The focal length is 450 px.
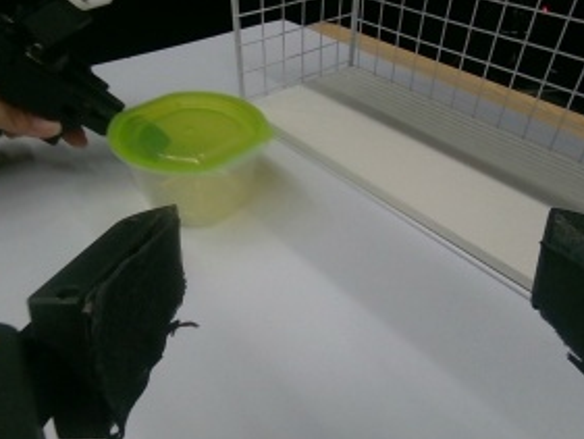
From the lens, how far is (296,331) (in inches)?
10.29

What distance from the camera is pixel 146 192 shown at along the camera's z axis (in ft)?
1.031

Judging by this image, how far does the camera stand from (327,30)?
628 millimetres

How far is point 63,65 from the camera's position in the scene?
1.073ft

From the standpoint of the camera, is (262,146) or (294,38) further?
(294,38)

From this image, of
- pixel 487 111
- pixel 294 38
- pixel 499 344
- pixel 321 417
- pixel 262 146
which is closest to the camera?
pixel 321 417

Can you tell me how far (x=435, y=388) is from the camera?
0.234m

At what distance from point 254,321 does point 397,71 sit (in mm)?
356

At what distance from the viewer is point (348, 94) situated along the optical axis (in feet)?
1.496

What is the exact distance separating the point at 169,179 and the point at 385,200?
6.23 inches

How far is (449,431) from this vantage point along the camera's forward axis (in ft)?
0.711

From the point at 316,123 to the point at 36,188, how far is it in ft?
0.781

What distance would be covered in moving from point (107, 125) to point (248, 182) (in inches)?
4.35

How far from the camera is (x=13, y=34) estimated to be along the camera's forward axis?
301mm

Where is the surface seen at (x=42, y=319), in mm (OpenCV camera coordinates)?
(-35, 14, 65)

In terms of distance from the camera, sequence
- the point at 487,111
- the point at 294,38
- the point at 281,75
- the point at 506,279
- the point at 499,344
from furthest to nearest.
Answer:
the point at 294,38, the point at 281,75, the point at 487,111, the point at 506,279, the point at 499,344

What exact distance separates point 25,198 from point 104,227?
78mm

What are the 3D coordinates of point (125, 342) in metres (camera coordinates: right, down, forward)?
(-0.027, 0.020, 0.074)

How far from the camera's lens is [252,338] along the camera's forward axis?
0.258m

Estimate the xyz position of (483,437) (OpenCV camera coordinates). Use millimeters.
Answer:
(92, 106, 214)

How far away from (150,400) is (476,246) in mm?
216

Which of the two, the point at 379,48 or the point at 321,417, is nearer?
the point at 321,417

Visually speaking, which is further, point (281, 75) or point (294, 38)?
point (294, 38)
